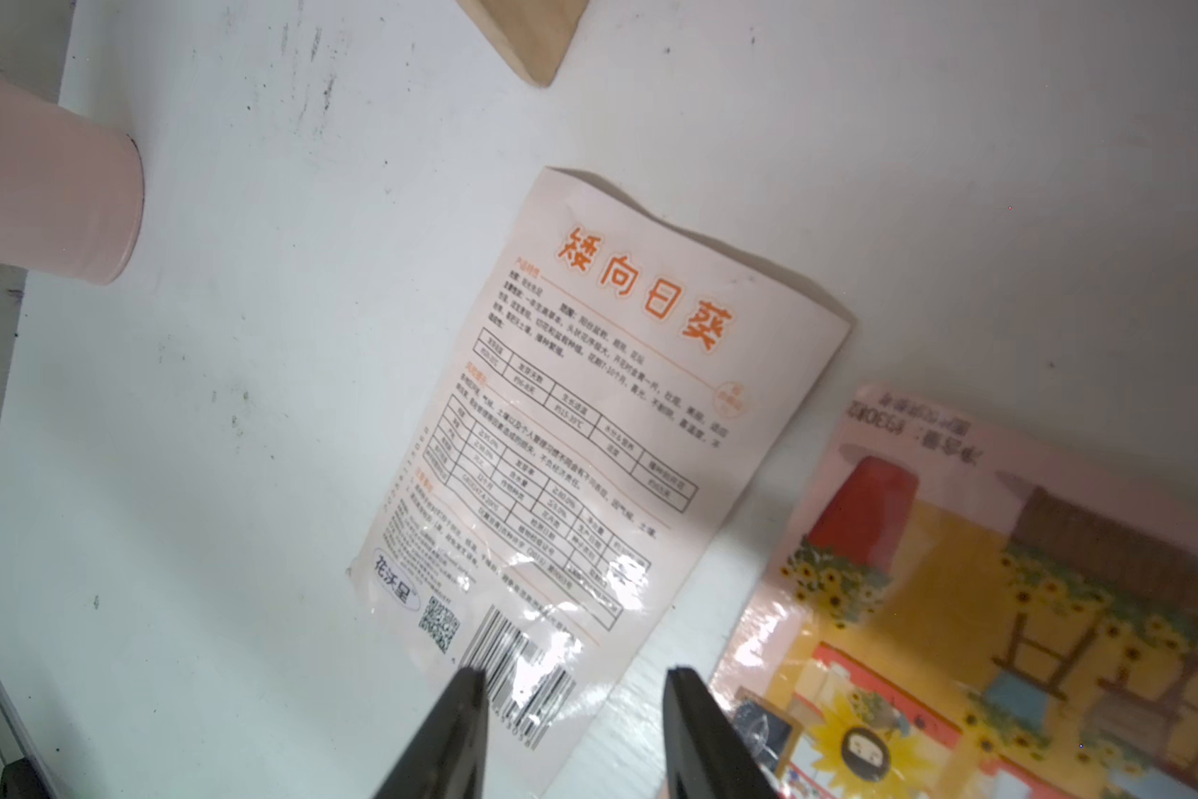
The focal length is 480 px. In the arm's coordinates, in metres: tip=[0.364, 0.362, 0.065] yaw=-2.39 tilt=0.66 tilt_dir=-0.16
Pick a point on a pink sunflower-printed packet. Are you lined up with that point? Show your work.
Pink sunflower-printed packet: at (985, 627)
Going straight down, the gripper lands at: (648, 610)
Gap right in the picture ≈ 0.080 m
Gap up in the picture ≈ 0.008 m (measured parallel to the ground, though from here the point appears below the landing spot)
Picture right, in the arm's axes = (cos(yaw), sin(yaw)) = (cos(-2.39), sin(-2.39)) = (-0.731, -0.683)
Picture up, in the arm's axes = (-sin(yaw), cos(yaw)) = (0.683, -0.731)
Move = gap right × picture right + gap up × picture up = 0.080 × (-0.731, -0.683) + 0.008 × (0.683, -0.731) = (-0.053, -0.060) m
Goal = tip + move = (0.364, 0.362) + (-0.053, -0.060) = (0.311, 0.302) m
Length of the move = √((-0.053)² + (-0.060)²) = 0.080 m
Lined up (within 0.02 m)? 0.080 ≥ 0.02, so no
